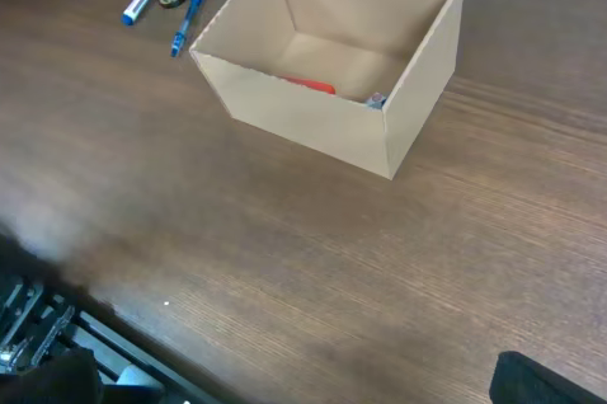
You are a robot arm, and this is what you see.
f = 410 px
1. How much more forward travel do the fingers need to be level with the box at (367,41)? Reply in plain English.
For the fingertips to be even with the box at (367,41), the arm must advance 0.400 m.
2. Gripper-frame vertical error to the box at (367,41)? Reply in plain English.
The TCP, moving up or down in the tool frame to center on the box at (367,41), needs to go 0.060 m up.
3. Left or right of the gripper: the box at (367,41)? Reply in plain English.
To reach the box at (367,41), the hand has to go right.
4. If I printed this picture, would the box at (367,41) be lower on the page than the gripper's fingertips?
No.
